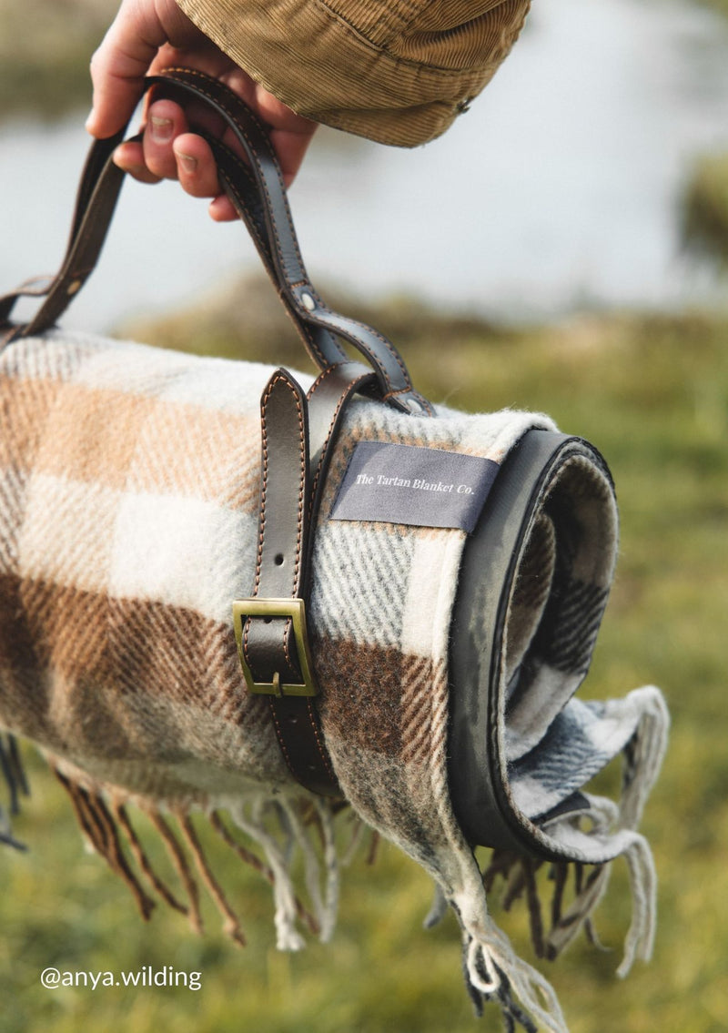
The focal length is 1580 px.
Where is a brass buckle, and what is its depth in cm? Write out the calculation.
Location: (298, 636)
Endpoints: (260, 599), (294, 695)
Apparent span = sqrt((294 - 260)^2 + (695 - 599)^2) = 102 px
True span ≈ 4.1 cm
Distance = focal length * true span / apparent span = 1580 * 4.1 / 102 = 63.5 cm
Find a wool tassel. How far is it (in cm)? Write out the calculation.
Location: (211, 880)
Endpoints: (178, 812), (242, 946)
Apparent span = sqrt((242 - 178)^2 + (946 - 812)^2) = 148 px
True span ≈ 7.4 cm
Distance = focal length * true span / apparent span = 1580 * 7.4 / 148 = 79.0 cm
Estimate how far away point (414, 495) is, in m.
0.630
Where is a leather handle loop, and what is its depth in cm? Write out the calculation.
Location: (260, 223)
Endpoints: (90, 155), (430, 410)
Apparent span = sqrt((430 - 90)^2 + (410 - 155)^2) = 425 px
True span ≈ 18.9 cm
Distance = focal length * true span / apparent span = 1580 * 18.9 / 425 = 70.3 cm
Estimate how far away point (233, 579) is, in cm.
65.3
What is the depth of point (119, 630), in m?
0.684
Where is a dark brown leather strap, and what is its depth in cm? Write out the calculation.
Location: (291, 561)
Endpoints: (291, 772), (298, 384)
Apparent span = sqrt((298 - 291)^2 + (772 - 384)^2) = 388 px
True span ≈ 15.9 cm
Distance = focal length * true span / apparent span = 1580 * 15.9 / 388 = 64.7 cm
